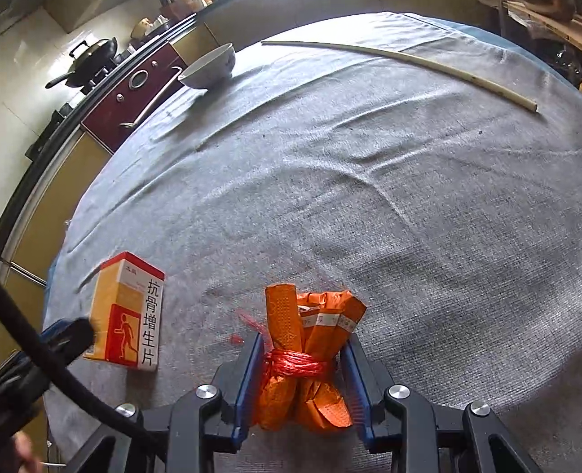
camera distance the surface at (x=155, y=319) minus the surface at (x=438, y=336) ... 3 inches
camera distance the long pale stick seen at (x=418, y=60) minus the surface at (x=502, y=364) ... 6 inches
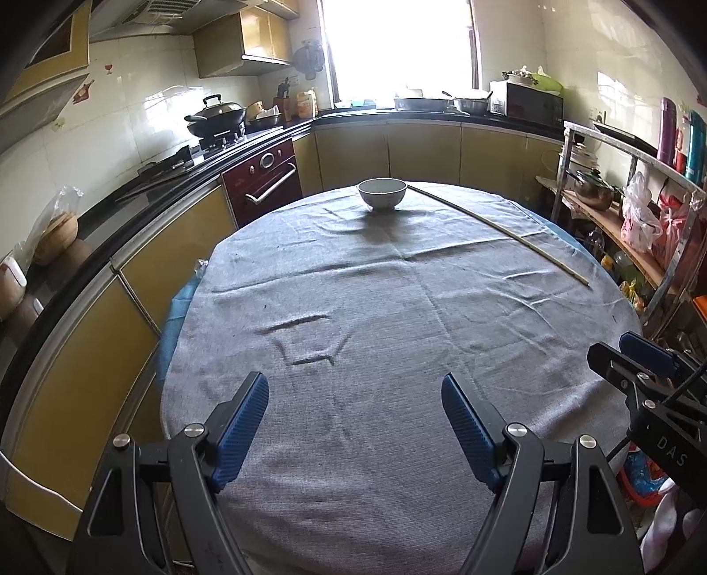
camera distance the white bowl seen at (x=382, y=194) minus the round worktop seen at (x=398, y=309) ... 7 inches
camera distance the surface at (x=485, y=177) minus the long thin stick seen at (x=499, y=228) ... 33 inches
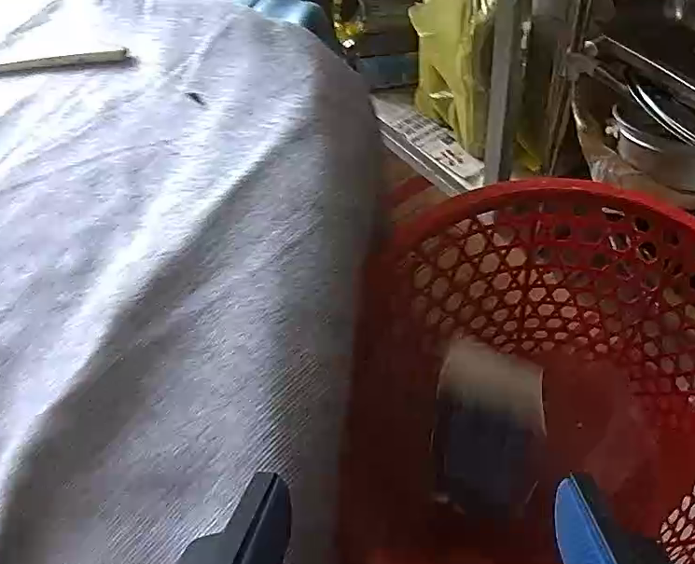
camera distance the surface at (x=35, y=141) minus the grey cloth seen at (x=94, y=258) ... 2 inches
camera distance the surface at (x=493, y=255) minus the surface at (x=241, y=457) ... 6 inches
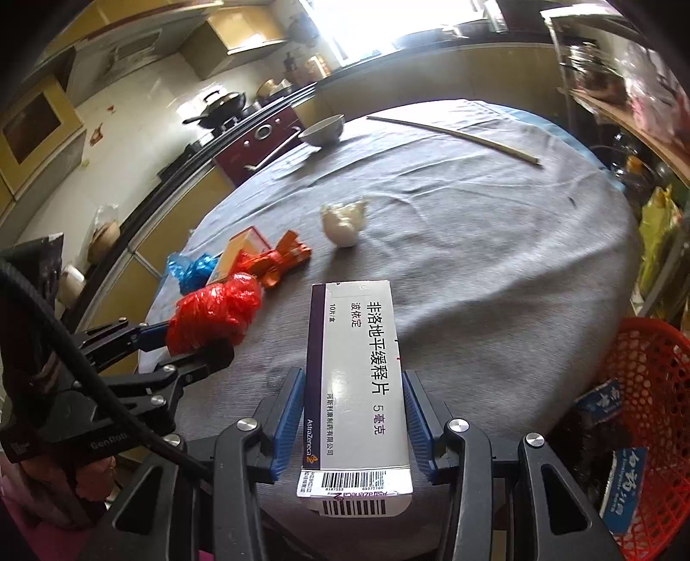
camera distance the surface at (x=494, y=248) minus the surface at (x=201, y=328) ... 2 inches
camera distance the surface at (x=283, y=267) minus the white medicine box seen at (x=356, y=380) ... 6 inches
